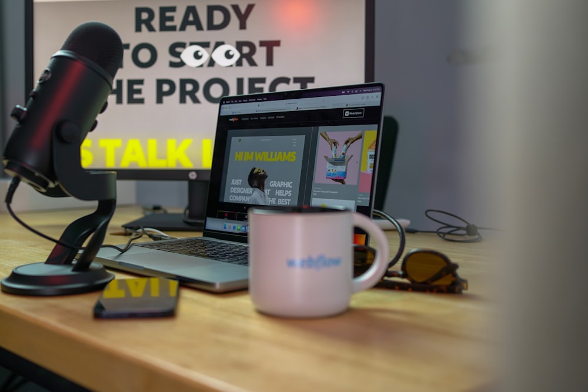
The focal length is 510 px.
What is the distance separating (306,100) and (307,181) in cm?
13

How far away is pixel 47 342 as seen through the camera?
41 cm

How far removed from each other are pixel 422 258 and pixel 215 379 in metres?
0.31

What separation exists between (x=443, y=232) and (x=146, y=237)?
622 millimetres

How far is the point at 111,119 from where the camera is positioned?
1.20 meters

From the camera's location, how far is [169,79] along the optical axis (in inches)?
46.4

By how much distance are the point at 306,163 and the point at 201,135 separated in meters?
0.50

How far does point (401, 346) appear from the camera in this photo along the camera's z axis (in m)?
0.35

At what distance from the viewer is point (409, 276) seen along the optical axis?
54 centimetres

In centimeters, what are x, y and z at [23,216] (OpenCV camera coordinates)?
(-74, 6, 138)

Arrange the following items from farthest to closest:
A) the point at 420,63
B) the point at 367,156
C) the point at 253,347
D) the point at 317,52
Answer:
1. the point at 420,63
2. the point at 317,52
3. the point at 367,156
4. the point at 253,347

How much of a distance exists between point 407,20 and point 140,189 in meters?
1.12

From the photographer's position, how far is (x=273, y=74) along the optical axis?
1.15m

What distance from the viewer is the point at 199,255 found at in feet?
2.19

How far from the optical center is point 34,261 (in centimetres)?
69

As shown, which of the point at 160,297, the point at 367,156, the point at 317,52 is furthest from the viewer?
the point at 317,52

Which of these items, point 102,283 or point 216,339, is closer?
point 216,339

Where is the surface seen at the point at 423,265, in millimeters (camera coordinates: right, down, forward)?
(138, 74, 541)

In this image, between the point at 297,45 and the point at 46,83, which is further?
the point at 297,45

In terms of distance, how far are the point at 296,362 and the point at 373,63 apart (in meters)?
0.87

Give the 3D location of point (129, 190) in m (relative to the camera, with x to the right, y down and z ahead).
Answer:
(-0.58, -0.02, 1.79)

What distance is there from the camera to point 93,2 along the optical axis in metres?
1.20

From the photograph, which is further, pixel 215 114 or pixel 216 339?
pixel 215 114
